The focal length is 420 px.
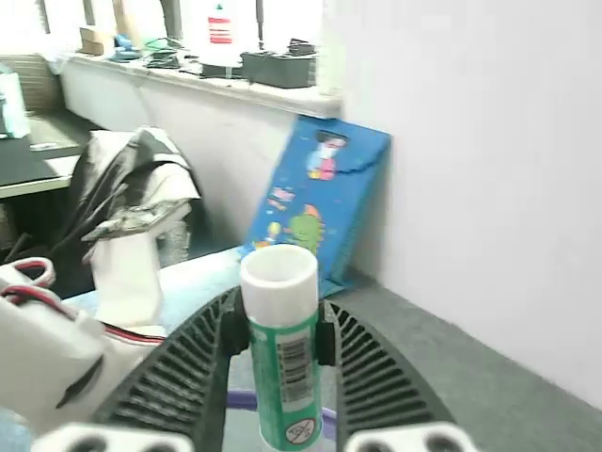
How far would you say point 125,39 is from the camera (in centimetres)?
130.4

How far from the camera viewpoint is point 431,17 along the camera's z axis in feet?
1.656

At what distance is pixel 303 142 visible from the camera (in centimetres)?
68.8

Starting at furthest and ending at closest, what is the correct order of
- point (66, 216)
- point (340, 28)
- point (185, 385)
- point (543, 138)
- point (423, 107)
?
point (66, 216) → point (340, 28) → point (423, 107) → point (543, 138) → point (185, 385)

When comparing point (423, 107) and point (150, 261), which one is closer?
point (150, 261)

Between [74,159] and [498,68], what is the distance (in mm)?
1201

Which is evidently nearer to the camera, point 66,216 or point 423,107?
point 423,107

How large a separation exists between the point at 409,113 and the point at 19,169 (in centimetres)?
109.8

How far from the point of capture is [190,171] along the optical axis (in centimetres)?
88.0

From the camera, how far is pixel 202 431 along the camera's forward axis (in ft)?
0.258

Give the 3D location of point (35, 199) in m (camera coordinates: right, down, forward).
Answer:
(-0.860, -0.086, 1.329)

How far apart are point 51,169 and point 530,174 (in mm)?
1184

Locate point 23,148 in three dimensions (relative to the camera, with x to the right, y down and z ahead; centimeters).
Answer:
(-91.4, -24.9, 135.0)

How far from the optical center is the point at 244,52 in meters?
0.837

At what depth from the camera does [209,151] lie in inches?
40.76

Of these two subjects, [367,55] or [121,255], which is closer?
[121,255]

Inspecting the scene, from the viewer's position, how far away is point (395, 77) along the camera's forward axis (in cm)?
56.4

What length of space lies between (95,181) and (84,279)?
0.203 m

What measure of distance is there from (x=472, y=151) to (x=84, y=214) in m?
0.751

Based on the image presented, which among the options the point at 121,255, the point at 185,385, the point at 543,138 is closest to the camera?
the point at 185,385

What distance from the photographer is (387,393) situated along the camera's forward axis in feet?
0.288

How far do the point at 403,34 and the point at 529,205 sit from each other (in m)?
0.262

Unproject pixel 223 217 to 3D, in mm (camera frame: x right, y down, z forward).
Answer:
(-220, -22, 1063)
